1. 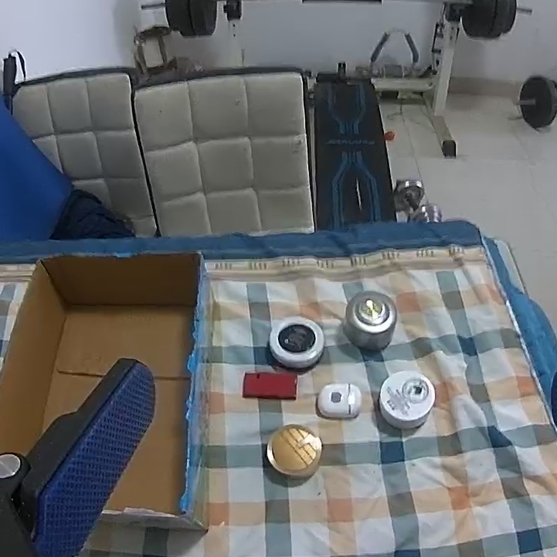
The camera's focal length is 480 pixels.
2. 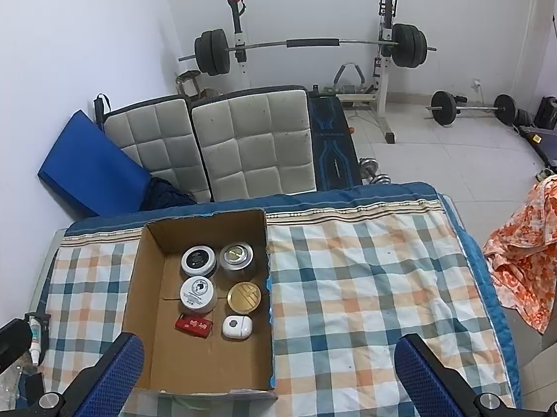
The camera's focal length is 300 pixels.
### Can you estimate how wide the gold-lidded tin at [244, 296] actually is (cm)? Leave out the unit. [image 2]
6.6

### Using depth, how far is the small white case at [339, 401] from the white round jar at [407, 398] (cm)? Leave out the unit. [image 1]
8.6

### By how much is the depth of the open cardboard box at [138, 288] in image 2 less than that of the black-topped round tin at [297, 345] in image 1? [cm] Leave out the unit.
8.6

